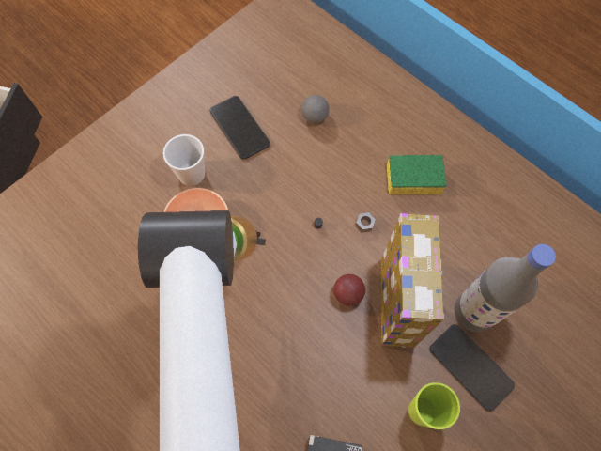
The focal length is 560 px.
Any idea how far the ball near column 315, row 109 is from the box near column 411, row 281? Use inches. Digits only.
17.9

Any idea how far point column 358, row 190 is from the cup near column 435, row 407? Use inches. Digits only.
16.6

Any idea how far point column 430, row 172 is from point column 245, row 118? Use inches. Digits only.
15.3

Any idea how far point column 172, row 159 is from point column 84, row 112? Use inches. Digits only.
41.5

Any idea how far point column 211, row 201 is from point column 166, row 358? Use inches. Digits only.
21.4

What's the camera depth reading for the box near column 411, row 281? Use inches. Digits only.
31.5

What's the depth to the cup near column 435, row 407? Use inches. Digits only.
36.5

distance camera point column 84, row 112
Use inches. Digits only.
76.4

